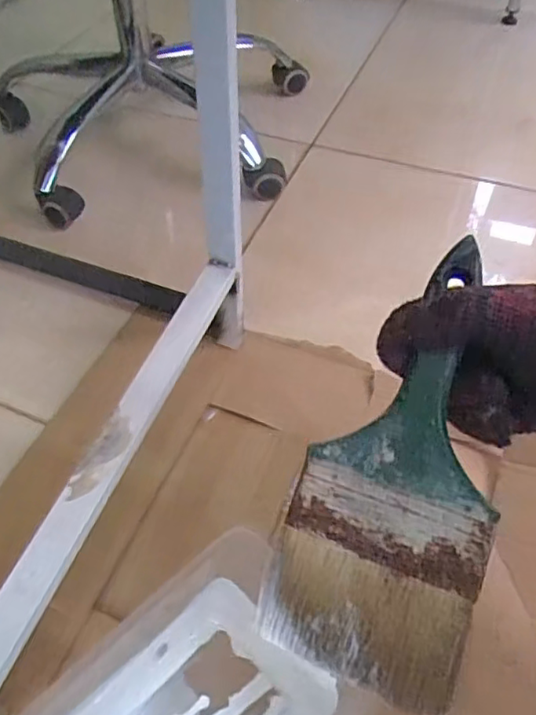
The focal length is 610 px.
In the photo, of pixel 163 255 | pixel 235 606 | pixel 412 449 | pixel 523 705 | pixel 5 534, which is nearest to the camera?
pixel 412 449

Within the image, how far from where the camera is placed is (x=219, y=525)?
1.900ft

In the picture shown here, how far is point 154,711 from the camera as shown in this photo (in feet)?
1.095

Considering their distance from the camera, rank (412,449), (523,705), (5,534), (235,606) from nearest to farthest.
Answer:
(412,449) → (235,606) → (523,705) → (5,534)

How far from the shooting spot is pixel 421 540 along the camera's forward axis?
1.013 feet

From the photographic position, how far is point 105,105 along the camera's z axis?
90.0 centimetres

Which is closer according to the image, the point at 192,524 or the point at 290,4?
the point at 192,524

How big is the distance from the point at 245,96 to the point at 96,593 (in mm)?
825

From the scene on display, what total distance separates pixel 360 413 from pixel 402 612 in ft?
1.142

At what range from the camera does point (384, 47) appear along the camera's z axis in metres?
1.209

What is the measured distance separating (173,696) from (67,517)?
0.502ft

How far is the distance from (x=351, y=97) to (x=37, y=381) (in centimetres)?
65.9

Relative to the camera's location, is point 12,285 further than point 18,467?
Yes

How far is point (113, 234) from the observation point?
83.6cm

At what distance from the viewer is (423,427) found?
12.84 inches

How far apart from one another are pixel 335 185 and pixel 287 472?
45.9cm

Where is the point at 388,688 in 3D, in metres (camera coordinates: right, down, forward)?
(0.054, 0.149, 0.289)

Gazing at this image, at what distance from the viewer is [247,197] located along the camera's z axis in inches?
33.65

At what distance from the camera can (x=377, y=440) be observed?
1.081 ft

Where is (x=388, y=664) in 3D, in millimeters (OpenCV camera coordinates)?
(54, 139, 292)

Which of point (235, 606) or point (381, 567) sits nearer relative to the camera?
point (381, 567)

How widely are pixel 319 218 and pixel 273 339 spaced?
228 mm

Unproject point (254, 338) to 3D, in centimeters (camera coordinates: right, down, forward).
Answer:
(-1.6, -2.3, 70.5)
